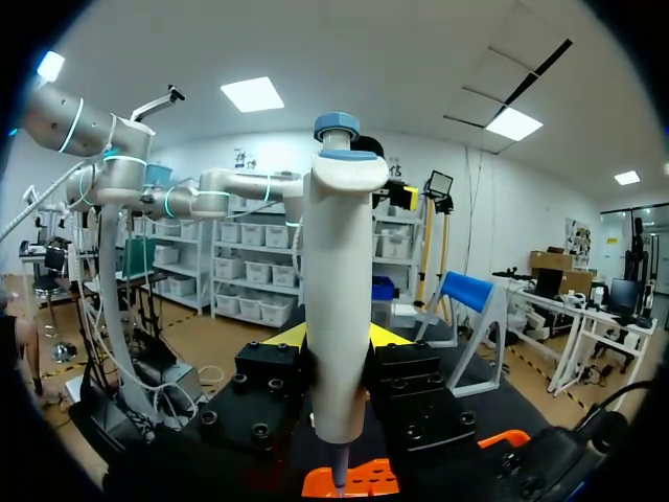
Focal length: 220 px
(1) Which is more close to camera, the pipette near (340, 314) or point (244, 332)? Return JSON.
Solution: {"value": "pipette near (340, 314)"}
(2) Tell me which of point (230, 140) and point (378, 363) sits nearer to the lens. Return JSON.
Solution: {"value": "point (378, 363)"}
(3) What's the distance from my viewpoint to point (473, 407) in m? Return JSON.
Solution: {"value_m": 0.31}
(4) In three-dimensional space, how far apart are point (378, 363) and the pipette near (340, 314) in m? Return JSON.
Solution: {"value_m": 0.02}
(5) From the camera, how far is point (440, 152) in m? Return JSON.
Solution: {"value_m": 2.64}
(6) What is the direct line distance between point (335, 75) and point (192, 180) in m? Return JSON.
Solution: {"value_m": 2.27}
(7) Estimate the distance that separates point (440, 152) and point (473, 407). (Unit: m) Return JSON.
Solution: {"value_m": 3.05}
